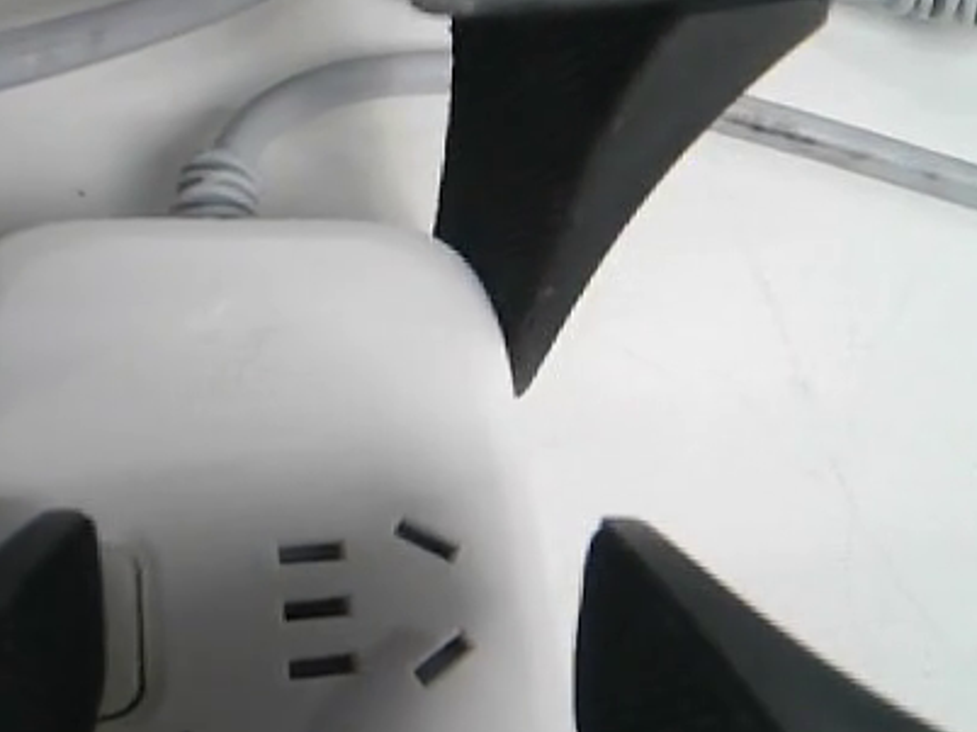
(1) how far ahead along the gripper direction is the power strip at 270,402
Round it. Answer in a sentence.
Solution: Moving straight along its axis, the tool tip reaches the level of the power strip at 270,402 after 0.03m.
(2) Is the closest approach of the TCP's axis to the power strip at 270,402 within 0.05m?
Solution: yes
